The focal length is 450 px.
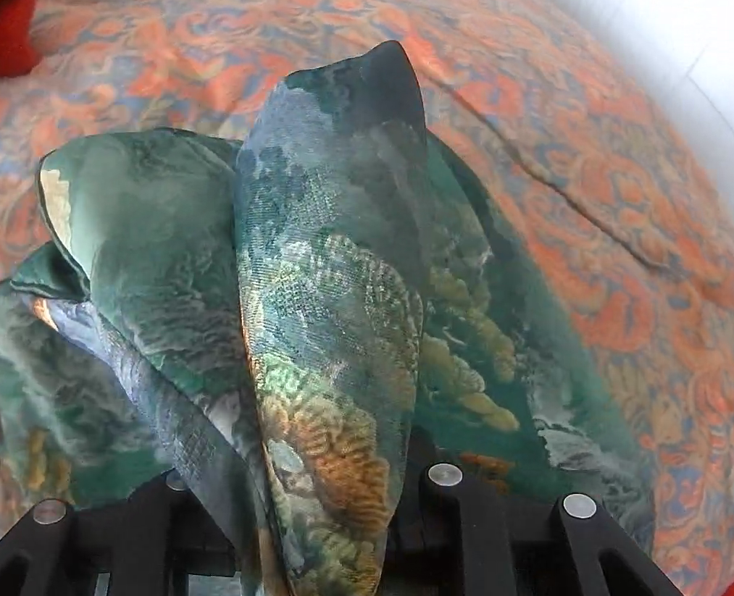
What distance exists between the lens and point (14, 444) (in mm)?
180

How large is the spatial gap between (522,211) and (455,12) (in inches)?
14.77

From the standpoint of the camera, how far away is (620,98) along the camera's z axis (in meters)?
0.57

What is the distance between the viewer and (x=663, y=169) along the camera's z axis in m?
0.53

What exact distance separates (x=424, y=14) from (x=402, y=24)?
0.242 feet

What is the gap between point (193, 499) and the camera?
2.90 inches

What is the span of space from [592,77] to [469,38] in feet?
0.74

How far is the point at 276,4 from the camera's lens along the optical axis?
44.2 centimetres

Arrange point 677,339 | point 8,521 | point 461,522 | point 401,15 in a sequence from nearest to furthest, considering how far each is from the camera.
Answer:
point 461,522
point 8,521
point 677,339
point 401,15

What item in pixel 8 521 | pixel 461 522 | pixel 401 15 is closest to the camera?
pixel 461 522

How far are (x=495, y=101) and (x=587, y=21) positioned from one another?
1555mm

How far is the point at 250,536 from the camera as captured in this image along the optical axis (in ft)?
0.23

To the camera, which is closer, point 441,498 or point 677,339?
point 441,498

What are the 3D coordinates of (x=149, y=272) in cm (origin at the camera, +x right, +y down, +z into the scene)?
(-4.4, -0.5, 8.3)

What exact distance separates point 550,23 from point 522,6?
59 millimetres

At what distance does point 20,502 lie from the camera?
0.17 m

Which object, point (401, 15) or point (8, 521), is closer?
point (8, 521)

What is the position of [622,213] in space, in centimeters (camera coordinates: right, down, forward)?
(29.3, -9.0, 44.1)

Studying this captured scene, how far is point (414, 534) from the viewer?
0.07m

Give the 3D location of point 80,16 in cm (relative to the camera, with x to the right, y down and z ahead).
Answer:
(-33.9, -34.7, 38.1)

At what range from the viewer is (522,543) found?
6.9 cm

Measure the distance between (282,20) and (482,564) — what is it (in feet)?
1.66

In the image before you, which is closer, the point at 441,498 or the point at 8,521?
the point at 441,498
